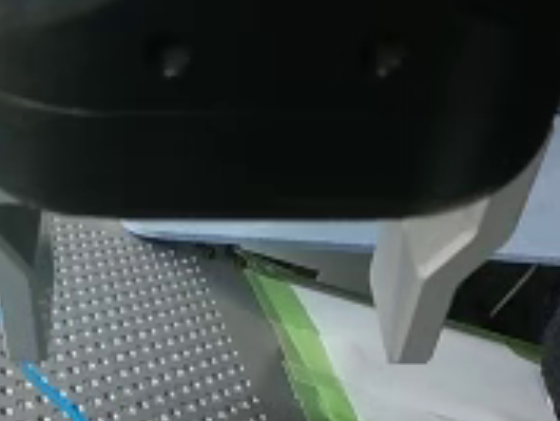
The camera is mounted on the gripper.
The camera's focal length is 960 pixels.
Measured in 3D, the distance from the point at (245,343) to the point at (317,305) is 0.152m.
Along the depth axis, the point at (450,365) lies beyond the point at (305,352) by 0.120m.
From where the picture was taken, the point at (235,270) is about 0.811m away.
Checking the point at (317,305) against the point at (359,413), the one with less depth is the point at (359,413).
Measured from the camera, the closer of the point at (245,343) and the point at (90,352) is the point at (90,352).
